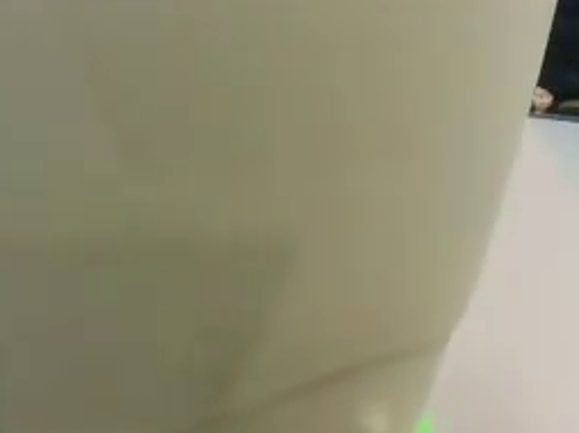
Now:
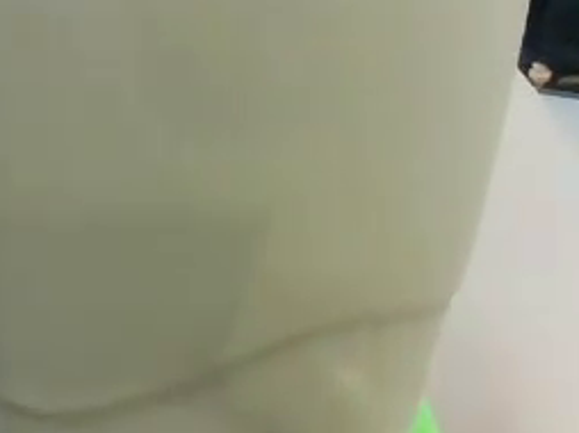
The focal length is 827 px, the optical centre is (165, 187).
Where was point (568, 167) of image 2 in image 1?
[568, 207]
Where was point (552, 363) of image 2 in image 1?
[553, 396]
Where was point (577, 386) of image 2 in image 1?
[577, 417]
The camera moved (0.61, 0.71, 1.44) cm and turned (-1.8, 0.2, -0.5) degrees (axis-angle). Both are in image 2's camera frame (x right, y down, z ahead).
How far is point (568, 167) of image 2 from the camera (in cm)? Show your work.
Match in image 1: (568, 207)
Lens distortion: too large to triangulate
Depth ≈ 28.3 cm
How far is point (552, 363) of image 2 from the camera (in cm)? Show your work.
Match in image 1: (553, 396)
Lens distortion: too large to triangulate
Depth ≈ 21.1 cm
